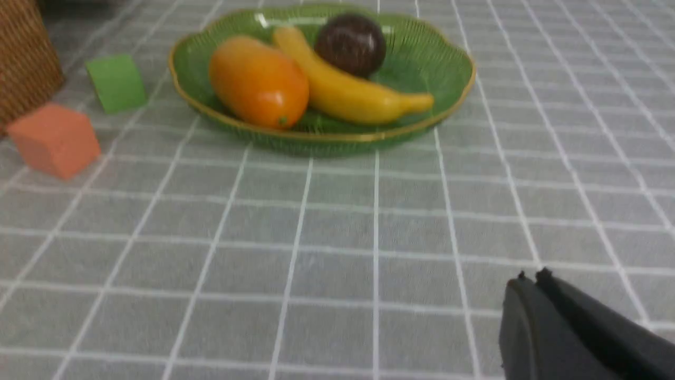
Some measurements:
[request] Please estimate how far the surface at x=320, y=179 lies from the surface at x=417, y=130. Answer in a sentence.
[reply] The 3D distance between the surface at x=320, y=179 and the surface at x=417, y=130 comes to 0.078m.
[request] What's the depth to the surface at x=417, y=130? Answer in a sentence.
[reply] The range from the camera to the surface at x=417, y=130 is 0.340m.
[request] What's the depth of the surface at x=398, y=143 in this frame? Answer in a sentence.
[reply] Along the camera's viewing axis, the surface at x=398, y=143 is 0.365m out.
[request] The surface at x=88, y=27: how much farther than the surface at x=320, y=179? Answer in a sentence.
[reply] The surface at x=88, y=27 is more remote from the camera than the surface at x=320, y=179 by 0.177m.
